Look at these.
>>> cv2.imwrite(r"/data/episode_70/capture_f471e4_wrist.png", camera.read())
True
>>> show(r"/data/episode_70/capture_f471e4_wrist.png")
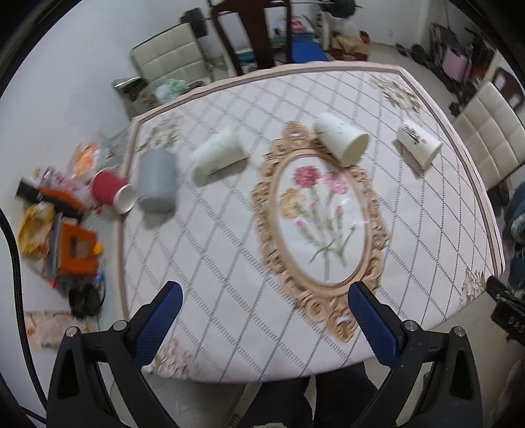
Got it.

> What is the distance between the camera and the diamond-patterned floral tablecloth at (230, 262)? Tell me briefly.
12.4 inches.
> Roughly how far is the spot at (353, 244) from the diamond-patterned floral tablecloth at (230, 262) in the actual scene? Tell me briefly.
About 7.8 inches apart.
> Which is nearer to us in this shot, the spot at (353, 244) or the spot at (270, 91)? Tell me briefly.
the spot at (353, 244)
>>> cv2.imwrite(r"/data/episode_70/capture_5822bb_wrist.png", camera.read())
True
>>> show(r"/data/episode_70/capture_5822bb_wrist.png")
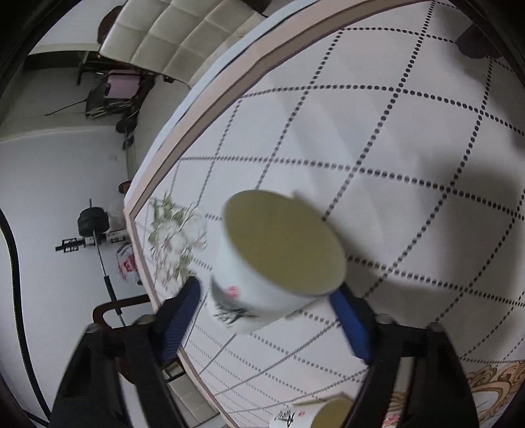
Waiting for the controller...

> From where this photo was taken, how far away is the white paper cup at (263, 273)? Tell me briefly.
The camera is 3.0 inches from the white paper cup at (263, 273).
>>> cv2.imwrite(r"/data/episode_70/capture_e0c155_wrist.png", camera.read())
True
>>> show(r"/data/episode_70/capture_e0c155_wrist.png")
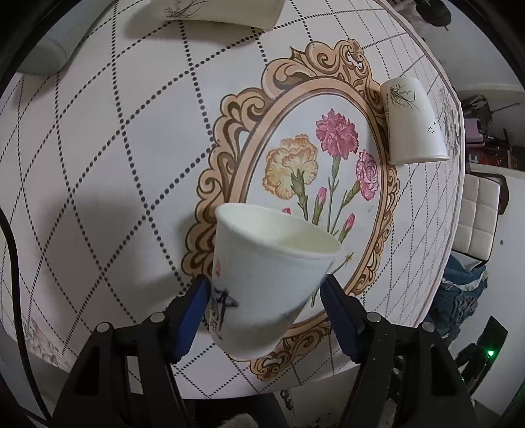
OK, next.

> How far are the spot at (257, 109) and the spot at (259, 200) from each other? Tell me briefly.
Somewhere around 2.6 inches.
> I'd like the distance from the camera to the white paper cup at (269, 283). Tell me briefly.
It's about 3.2 inches away.
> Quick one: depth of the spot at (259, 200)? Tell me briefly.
The camera is 5.6 inches from the spot at (259, 200).
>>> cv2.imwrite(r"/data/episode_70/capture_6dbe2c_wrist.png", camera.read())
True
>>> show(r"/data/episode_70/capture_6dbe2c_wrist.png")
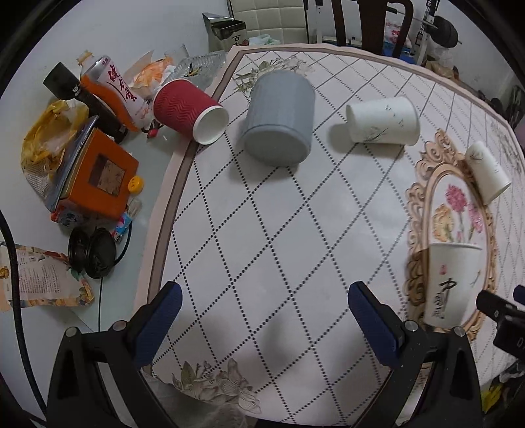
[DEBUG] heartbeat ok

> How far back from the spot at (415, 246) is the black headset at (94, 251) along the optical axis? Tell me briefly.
By about 2.7 inches.
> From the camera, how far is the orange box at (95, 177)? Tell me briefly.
Close to 8.3 inches.
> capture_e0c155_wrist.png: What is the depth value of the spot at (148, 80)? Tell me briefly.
Roughly 3.8 inches.
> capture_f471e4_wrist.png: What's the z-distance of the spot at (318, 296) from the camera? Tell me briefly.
I'd estimate 11.0 inches.
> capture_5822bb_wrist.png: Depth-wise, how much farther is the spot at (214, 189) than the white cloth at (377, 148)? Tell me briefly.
It's 3.4 inches farther away.
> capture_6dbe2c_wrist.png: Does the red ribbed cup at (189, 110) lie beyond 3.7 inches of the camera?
Yes.
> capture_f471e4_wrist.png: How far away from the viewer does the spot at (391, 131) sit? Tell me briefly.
13.3 inches from the camera.
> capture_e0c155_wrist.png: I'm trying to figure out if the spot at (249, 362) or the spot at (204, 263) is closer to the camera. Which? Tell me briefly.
Pretty sure it's the spot at (204, 263).
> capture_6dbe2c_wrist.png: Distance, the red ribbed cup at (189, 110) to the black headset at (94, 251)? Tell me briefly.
I'd say 11.2 inches.
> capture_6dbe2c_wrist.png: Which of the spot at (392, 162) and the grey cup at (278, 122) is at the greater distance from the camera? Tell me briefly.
The spot at (392, 162) is further away.
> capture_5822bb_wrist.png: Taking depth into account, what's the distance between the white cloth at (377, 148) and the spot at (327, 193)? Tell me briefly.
About 1.8 inches, straight-line.
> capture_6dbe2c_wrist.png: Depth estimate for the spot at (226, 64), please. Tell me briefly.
The depth is 13.4 inches.
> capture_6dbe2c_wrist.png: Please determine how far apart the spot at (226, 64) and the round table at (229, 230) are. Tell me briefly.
About 14.8 inches, straight-line.
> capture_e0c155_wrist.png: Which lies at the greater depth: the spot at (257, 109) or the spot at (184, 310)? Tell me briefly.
My answer is the spot at (257, 109).
